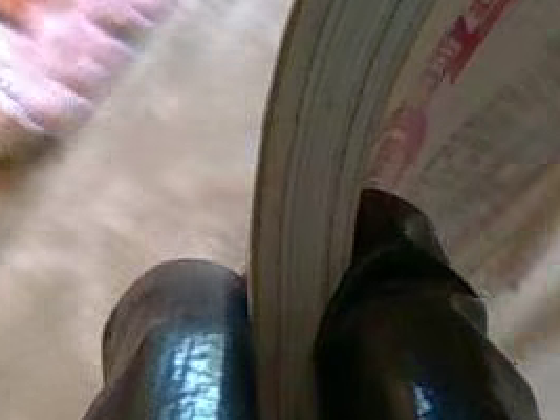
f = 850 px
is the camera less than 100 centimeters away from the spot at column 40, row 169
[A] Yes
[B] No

[A] Yes

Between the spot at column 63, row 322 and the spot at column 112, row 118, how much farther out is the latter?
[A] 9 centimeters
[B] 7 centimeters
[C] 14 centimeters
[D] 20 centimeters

[C] 14 centimeters

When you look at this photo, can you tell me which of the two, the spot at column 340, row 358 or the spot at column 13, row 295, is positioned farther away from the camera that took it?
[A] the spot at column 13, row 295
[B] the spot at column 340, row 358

[A] the spot at column 13, row 295

